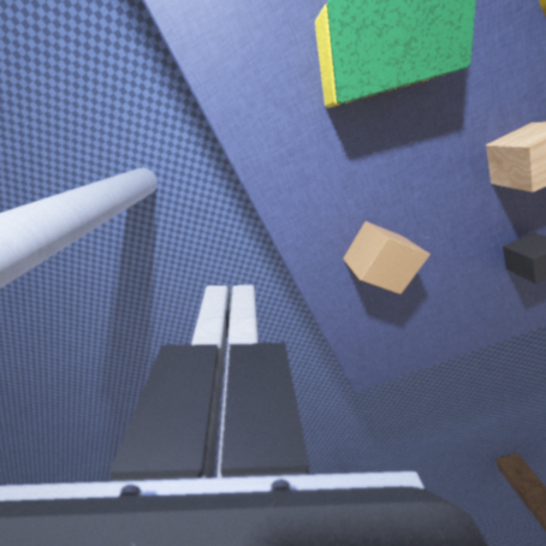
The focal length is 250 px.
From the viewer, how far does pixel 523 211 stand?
12.29 inches

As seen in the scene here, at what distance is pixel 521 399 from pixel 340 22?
220.3 centimetres

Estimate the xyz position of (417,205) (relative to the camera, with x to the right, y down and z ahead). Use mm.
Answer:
(158, -81, 294)

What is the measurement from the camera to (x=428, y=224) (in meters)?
0.307

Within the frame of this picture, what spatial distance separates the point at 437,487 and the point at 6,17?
10.892 ft

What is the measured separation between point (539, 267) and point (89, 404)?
5.977 feet

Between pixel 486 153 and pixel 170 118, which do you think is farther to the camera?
pixel 170 118

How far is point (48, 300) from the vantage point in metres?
1.024

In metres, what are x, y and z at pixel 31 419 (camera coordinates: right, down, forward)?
(-1.361, 0.794, 1.385)

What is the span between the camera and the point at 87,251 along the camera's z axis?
36.84 inches

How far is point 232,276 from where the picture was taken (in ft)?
3.487

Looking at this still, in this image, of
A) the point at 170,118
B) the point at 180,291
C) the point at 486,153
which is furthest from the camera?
the point at 180,291

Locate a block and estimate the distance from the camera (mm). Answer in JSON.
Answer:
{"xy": [538, 154], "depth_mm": 235}

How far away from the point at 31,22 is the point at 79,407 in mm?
1671

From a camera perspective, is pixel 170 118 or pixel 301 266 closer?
pixel 301 266

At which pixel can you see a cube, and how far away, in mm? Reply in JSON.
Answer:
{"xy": [384, 257], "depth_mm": 264}

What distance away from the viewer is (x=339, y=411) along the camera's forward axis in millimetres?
1591

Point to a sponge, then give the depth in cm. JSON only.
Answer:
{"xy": [398, 30], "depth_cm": 17.9}

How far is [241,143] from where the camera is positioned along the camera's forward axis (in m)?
0.238

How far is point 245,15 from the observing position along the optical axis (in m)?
0.189
